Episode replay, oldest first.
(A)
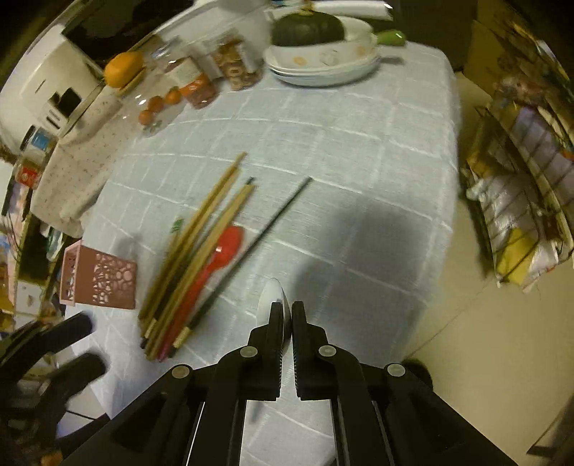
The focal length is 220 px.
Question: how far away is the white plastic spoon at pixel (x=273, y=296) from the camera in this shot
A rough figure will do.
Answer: roughly 146 millimetres

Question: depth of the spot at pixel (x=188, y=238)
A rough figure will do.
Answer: roughly 231 millimetres

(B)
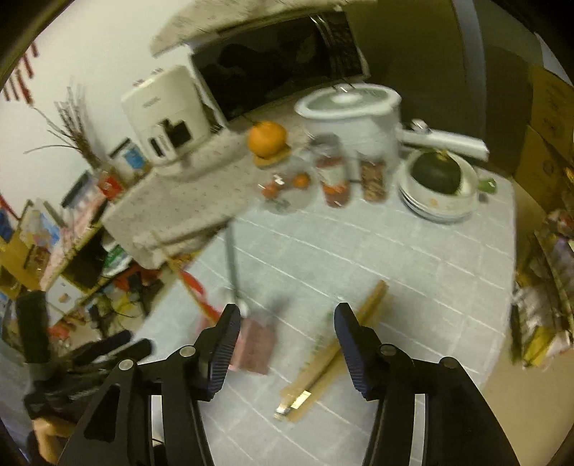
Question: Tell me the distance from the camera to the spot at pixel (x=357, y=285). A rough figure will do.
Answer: roughly 338 millimetres

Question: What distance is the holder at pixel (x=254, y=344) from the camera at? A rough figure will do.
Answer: roughly 268 millimetres

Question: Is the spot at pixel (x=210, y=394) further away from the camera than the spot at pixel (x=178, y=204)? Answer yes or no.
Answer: no

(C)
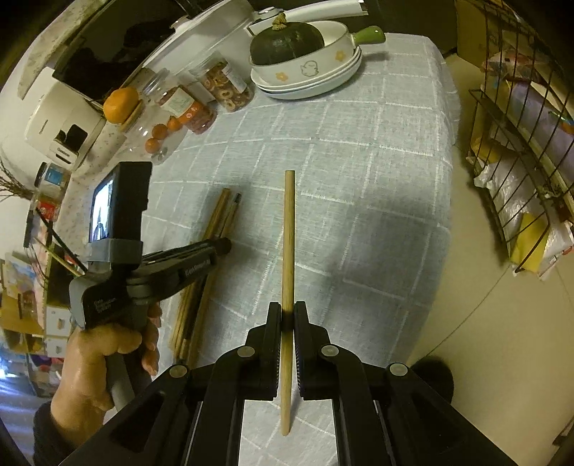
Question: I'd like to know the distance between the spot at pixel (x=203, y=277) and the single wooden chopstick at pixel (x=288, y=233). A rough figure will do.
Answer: roughly 168 millimetres

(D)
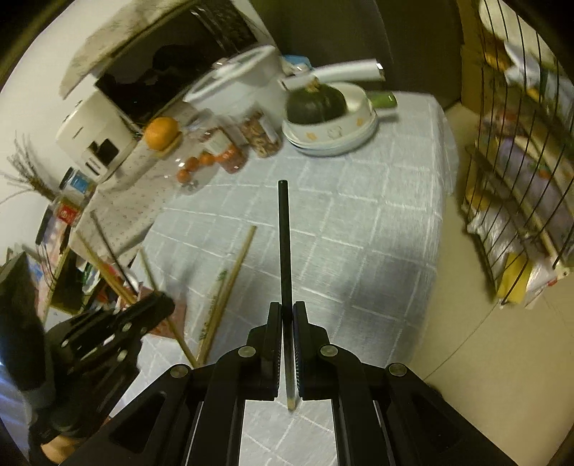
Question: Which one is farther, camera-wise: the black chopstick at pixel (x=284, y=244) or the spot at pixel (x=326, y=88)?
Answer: the spot at pixel (x=326, y=88)

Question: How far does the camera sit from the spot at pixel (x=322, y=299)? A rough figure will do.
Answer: roughly 260 millimetres

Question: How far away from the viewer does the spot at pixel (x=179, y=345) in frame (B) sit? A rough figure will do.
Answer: roughly 375 millimetres

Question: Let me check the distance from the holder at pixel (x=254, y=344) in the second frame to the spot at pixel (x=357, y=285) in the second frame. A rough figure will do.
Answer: roughly 182 millimetres

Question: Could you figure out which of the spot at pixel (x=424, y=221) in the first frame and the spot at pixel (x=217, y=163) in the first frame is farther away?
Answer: the spot at pixel (x=217, y=163) in the first frame

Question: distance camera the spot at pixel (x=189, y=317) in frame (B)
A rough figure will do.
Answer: roughly 406 millimetres

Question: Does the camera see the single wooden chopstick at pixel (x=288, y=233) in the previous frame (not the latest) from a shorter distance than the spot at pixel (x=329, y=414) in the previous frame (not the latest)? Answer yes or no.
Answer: yes

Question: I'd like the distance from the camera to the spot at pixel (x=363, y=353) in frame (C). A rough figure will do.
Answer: roughly 169 millimetres

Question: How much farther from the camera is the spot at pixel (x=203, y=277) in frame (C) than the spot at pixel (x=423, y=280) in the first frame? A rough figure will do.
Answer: 96 millimetres

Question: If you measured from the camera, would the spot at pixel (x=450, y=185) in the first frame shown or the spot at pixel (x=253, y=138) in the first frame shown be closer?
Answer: the spot at pixel (x=450, y=185) in the first frame shown

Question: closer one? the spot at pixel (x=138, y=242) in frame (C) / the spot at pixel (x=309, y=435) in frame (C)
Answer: the spot at pixel (x=138, y=242) in frame (C)

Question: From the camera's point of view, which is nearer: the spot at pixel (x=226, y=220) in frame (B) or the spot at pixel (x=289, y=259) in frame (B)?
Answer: the spot at pixel (x=289, y=259) in frame (B)

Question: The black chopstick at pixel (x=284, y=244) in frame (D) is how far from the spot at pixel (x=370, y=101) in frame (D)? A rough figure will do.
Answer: roughly 312 millimetres

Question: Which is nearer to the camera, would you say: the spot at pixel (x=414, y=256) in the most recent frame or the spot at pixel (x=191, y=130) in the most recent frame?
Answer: the spot at pixel (x=414, y=256) in the most recent frame

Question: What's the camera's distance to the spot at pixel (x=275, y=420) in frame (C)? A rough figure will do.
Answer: roughly 182 millimetres

